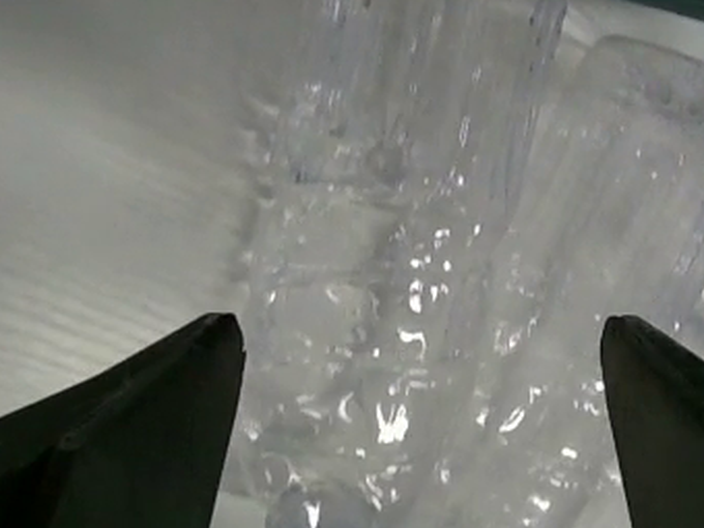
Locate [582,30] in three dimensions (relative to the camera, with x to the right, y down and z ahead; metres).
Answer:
(0.073, -0.074, 0.248)

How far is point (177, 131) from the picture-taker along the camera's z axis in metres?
0.21

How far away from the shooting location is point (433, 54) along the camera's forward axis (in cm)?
23.1

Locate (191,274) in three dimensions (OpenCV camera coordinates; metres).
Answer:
(-0.043, 0.003, 0.228)

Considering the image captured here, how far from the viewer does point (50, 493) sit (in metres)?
0.09

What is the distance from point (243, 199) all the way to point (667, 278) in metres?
0.17

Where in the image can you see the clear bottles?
(417, 415)

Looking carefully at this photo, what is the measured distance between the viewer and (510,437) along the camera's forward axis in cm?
29.7

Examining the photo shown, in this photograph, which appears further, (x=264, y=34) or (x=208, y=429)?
(x=264, y=34)

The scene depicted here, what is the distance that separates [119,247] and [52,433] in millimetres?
127

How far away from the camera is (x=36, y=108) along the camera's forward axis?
0.647 feet

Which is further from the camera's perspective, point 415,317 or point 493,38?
point 415,317

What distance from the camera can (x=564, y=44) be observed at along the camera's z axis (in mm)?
248

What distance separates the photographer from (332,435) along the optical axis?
25.8 centimetres

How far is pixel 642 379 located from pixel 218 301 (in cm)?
14.3

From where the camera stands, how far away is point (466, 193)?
253mm

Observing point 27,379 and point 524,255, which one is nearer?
point 27,379
